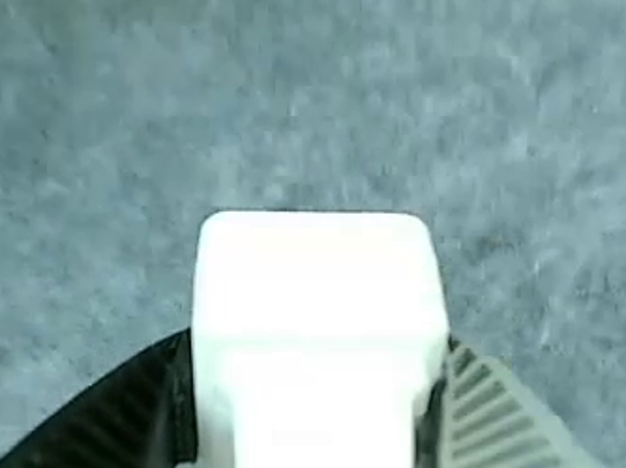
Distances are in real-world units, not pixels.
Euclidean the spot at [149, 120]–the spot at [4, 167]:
1.4 in.
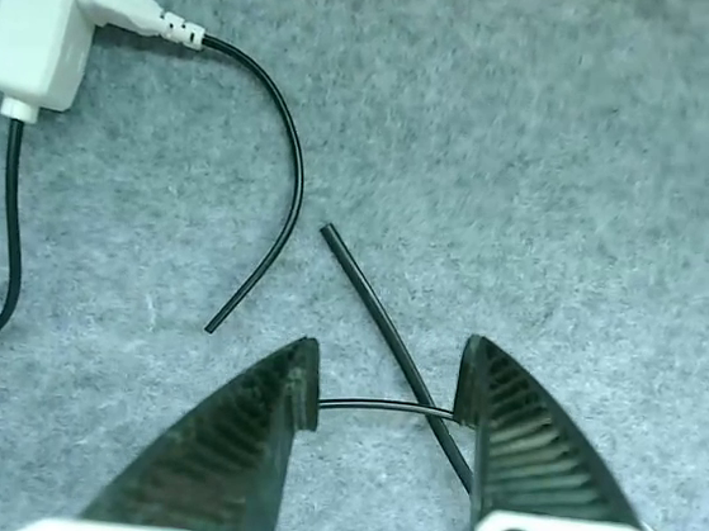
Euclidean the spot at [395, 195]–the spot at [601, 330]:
3.7 in.
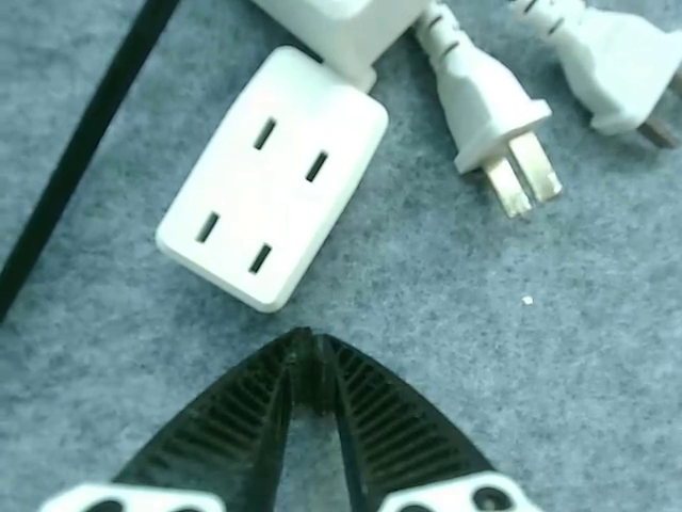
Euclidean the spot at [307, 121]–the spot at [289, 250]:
1.0 in.
